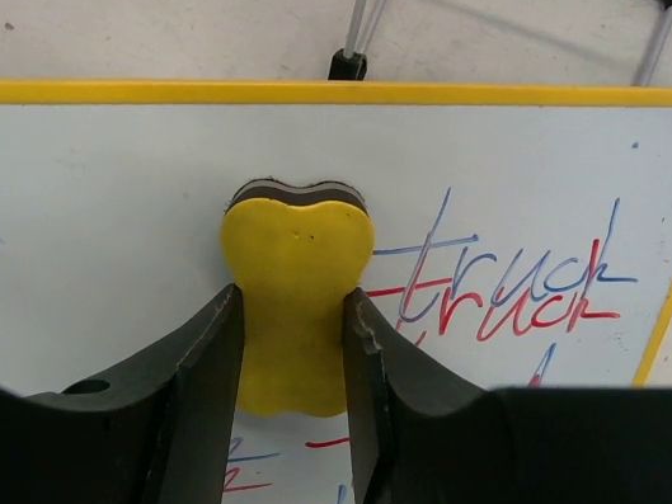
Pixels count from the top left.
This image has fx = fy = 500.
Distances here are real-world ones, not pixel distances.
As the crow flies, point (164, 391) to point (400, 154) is 9.9 centimeters.
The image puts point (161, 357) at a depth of 9.1 centimeters.
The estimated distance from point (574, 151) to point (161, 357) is 13.6 centimeters.
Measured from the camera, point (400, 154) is 14.6 centimeters away.
